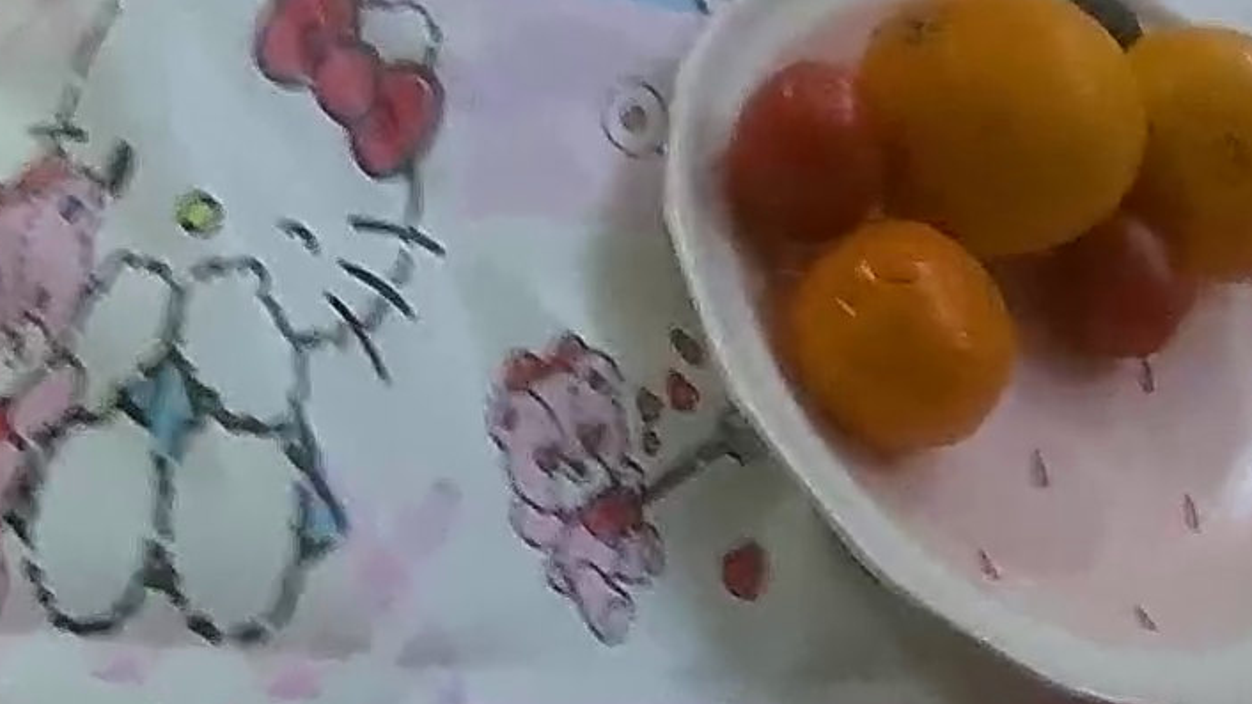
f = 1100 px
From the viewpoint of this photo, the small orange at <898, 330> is 186 mm away.
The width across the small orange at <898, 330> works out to 42 mm.
